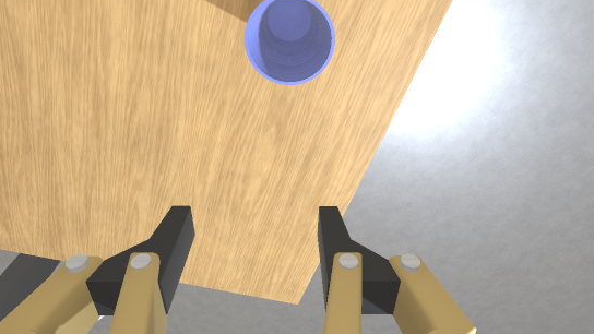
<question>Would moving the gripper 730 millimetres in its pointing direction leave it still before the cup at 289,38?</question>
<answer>no</answer>
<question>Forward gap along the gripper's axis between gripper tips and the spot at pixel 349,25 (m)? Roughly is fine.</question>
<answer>It's 0.32 metres.</answer>
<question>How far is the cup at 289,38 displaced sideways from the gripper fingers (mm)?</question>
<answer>Approximately 11 millimetres right.</answer>
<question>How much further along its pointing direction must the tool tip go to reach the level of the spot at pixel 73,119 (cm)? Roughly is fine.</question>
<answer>32 centimetres in the pointing direction.</answer>
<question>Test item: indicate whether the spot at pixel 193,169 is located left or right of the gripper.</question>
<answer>Looks like left.</answer>
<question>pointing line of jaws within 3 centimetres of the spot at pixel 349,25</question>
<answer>no</answer>
